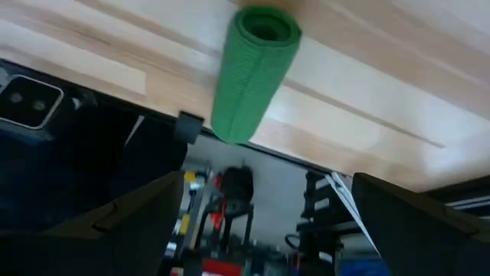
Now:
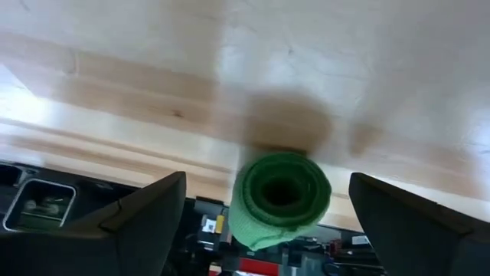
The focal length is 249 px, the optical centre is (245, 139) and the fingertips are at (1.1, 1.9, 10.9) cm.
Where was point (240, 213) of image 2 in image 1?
[235, 40]
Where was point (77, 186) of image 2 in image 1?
[65, 89]
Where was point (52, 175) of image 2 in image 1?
[38, 75]
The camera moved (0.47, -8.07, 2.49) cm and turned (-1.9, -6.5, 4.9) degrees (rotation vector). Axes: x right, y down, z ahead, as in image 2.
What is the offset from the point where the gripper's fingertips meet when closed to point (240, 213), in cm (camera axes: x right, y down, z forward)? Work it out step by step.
Match in image 1: (235, 40)
Lens distortion: small
Without the rotation = (235, 40) rotated by (1.9, 6.5, -4.9) degrees = (254, 30)
Parallax in y = 30 - 213 = -183 px
Pixels from centre = 30 - 139 = -109 px
Depth = (focal length * move down - pixels from centre * move ahead) / parallax = (249 * (-8.07) - (-109) * 2.49) / (-183) = (-2009.43 - (-271.41)) / (-183) = -1738.02 / (-183) = 9.5 cm
Right of the camera = (x - centre x) * depth / focal length = (240 - 245) * 9.5 / 249 = -0.2 cm
Down from the camera = (y - centre y) * depth / focal length = (213 - 139) * 9.5 / 249 = 2.8 cm
From the fingertips = (right, down, depth) - fingertips = (-0.2, 2.8, 9.5) - (1.1, 1.9, 10.9) = (-1.3, 0.9, -1.4) cm
Between the fingers? yes
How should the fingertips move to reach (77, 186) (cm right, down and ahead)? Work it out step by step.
Match in image 1: (65, 89)
Lens distortion: small
Without the rotation = (65, 89) rotated by (1.9, 6.5, -4.9) degrees = (100, 98)
Parallax in y = 98 - 186 = -88 px
Pixels from centre = 98 - 139 = -41 px
Depth = (focal length * move down - pixels from centre * move ahead) / parallax = (249 * (-8.07) - (-41) * 2.49) / (-88) = (-2009.43 - (-102.09)) / (-88) = -1907.34 / (-88) = 21.7 cm
Right of the camera: about -14.8 cm
Down from the camera: about 4.2 cm
From the fingertips = (right, down, depth) - fingertips = (-14.8, 4.2, 21.7) - (1.1, 1.9, 10.9) = (-15.9, 2.3, 10.8) cm
Between the fingers? no
